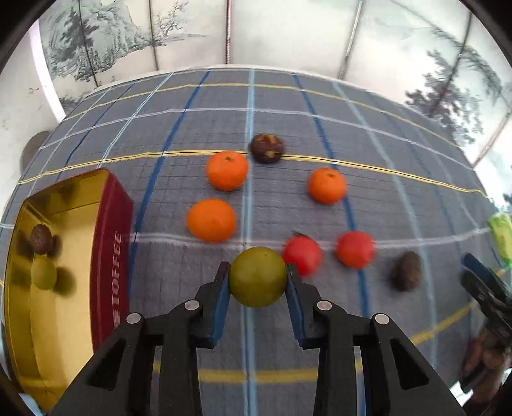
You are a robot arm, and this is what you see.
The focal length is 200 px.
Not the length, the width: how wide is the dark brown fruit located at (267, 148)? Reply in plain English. Around 37 mm across.
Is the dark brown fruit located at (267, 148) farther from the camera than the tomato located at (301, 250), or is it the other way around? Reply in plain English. The dark brown fruit.
